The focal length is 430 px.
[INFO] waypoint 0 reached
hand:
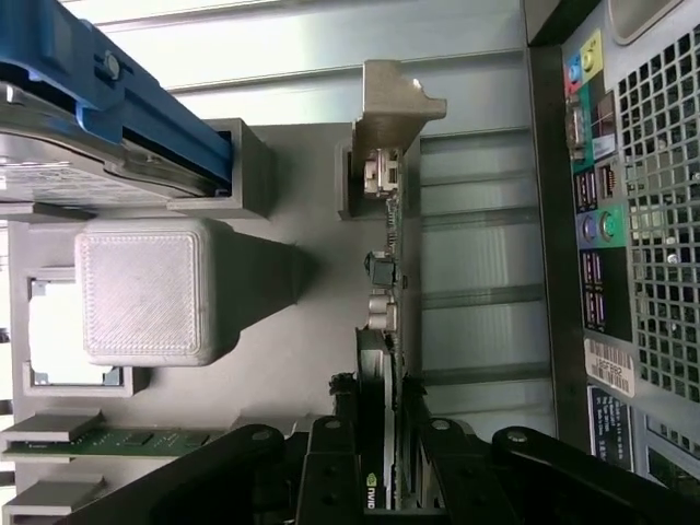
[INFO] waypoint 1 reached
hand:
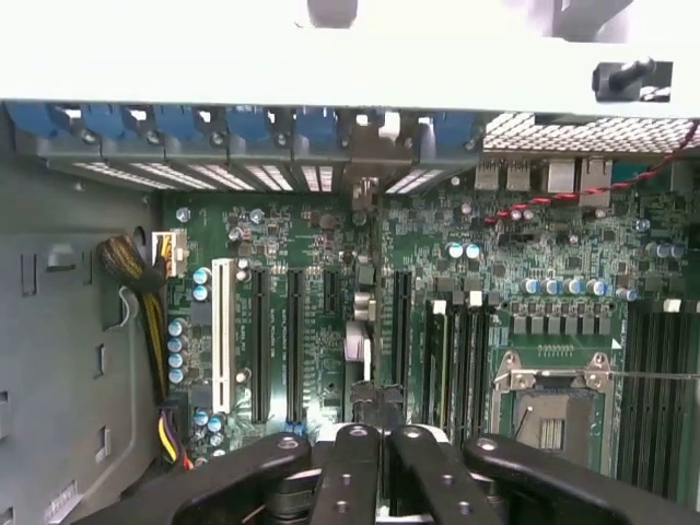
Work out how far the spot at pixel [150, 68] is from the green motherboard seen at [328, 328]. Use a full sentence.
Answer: The vector from the spot at pixel [150, 68] to the green motherboard seen at [328, 328] has a length of 17.9 centimetres.
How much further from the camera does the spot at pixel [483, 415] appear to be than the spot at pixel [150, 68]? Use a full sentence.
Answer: The front-to-back separation from the spot at pixel [150, 68] back to the spot at pixel [483, 415] is 16.5 centimetres.
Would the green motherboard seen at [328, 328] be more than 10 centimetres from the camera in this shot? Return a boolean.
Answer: true
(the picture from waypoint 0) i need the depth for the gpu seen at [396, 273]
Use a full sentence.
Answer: The image puts the gpu seen at [396, 273] at a depth of 14.9 centimetres.
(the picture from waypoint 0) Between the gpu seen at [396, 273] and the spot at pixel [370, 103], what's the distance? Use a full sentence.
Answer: The real-world distance between the gpu seen at [396, 273] and the spot at pixel [370, 103] is approximately 5.8 centimetres.
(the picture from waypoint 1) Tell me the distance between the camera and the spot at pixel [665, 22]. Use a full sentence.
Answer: From the lens, the spot at pixel [665, 22] is about 26.8 centimetres away.
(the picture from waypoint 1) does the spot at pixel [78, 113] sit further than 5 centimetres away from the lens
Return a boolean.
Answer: true
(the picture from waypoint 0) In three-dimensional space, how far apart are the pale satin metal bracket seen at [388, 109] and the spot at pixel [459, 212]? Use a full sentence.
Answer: The pale satin metal bracket seen at [388, 109] and the spot at pixel [459, 212] sit about 11.2 centimetres from each other.
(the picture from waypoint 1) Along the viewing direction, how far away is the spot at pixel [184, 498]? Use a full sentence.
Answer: The distance between the lens and the spot at pixel [184, 498] is 8.0 centimetres.
